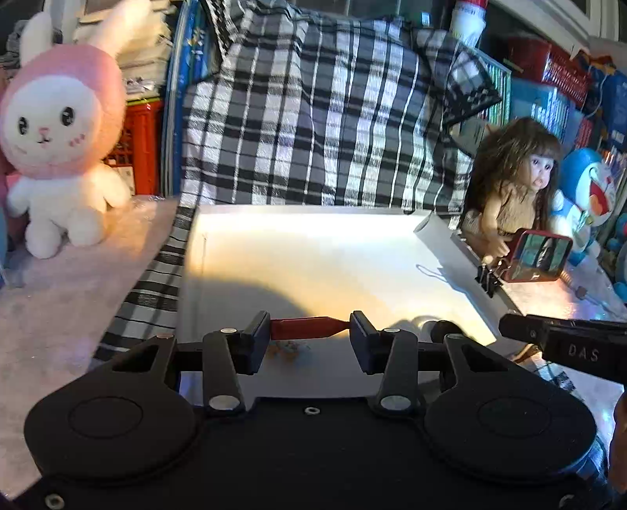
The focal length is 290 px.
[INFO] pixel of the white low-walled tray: <313, 218>
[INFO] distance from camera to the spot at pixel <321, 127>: 13.3 inches
